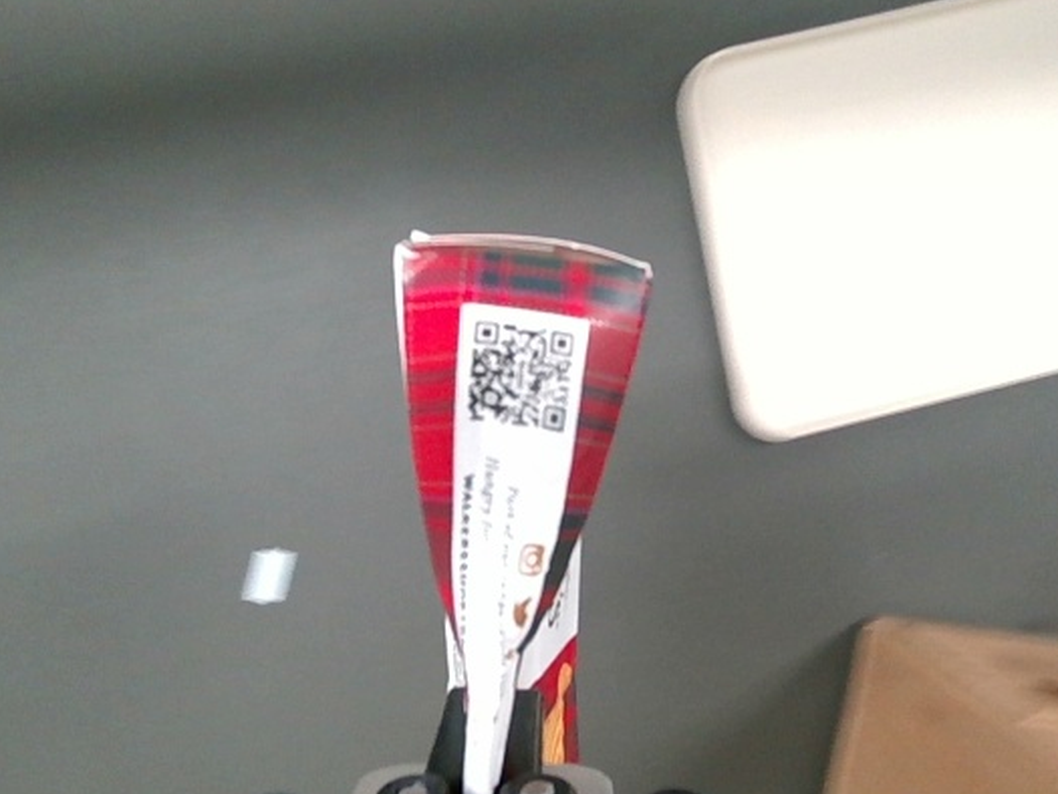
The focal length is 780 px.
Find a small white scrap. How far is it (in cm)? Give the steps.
Location: (269, 573)
Edge pixels: (263, 603), (275, 548)
Apparent span = sqrt((275 - 263)^2 + (603 - 548)^2) = 56 px
Real span ≈ 4.1 cm
Distance from the camera = focal length * real span / apparent span = 780 * 4.1 / 56 = 57.1 cm
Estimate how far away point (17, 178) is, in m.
0.492
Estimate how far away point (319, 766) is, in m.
0.583
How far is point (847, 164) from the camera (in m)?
0.531
